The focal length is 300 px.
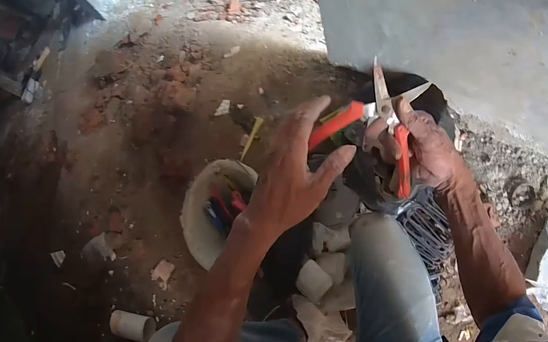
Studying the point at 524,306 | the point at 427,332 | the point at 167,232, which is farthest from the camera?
the point at 167,232

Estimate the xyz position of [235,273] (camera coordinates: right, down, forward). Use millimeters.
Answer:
(-42, 104, 297)

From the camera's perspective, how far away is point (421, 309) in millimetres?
466

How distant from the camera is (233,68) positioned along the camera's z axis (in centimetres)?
101.9

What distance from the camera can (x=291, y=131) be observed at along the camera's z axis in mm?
314

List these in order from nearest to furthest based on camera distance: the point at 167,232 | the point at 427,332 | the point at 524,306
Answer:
the point at 524,306
the point at 427,332
the point at 167,232

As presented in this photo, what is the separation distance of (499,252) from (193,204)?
2.166ft

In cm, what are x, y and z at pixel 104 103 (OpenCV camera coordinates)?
(-74.9, -28.8, 115.0)

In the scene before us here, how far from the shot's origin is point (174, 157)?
37.35 inches

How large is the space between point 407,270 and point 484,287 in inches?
7.88

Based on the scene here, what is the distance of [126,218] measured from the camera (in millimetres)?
977

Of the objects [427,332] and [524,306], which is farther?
[427,332]

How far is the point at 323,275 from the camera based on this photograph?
2.242 feet

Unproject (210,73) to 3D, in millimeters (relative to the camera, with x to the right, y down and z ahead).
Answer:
(-238, -343, 1035)

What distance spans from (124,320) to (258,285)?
0.460m

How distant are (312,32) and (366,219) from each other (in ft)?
2.384

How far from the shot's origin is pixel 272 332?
57.6 cm

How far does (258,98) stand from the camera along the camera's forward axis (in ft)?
3.076

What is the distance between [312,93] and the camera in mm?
858

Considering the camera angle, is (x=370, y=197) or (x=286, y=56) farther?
(x=286, y=56)

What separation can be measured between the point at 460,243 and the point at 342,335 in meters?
0.454

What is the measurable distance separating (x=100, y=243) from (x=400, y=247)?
3.402 ft
